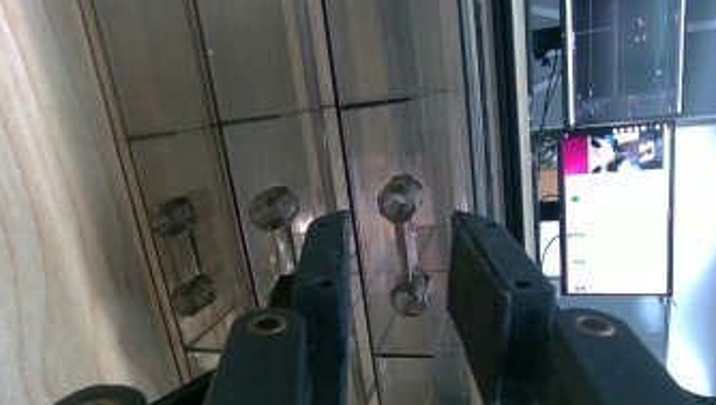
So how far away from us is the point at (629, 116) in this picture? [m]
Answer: 1.818m
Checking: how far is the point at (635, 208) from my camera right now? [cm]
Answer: 184.5cm
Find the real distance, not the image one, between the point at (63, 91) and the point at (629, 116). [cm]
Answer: 206.3cm
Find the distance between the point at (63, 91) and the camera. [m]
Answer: 0.125m
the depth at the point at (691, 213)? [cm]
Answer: 289.7cm
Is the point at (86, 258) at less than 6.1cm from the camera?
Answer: No
